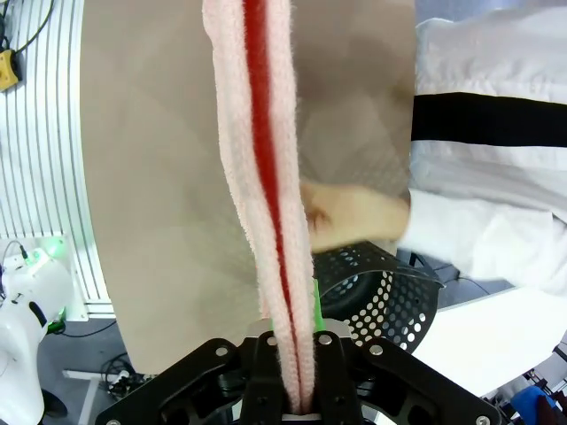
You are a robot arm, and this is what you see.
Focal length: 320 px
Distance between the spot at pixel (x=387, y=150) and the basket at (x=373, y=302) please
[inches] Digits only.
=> 12.1
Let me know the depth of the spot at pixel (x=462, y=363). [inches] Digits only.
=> 35.7
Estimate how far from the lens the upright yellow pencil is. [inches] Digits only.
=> No upright yellow pencil in this image.
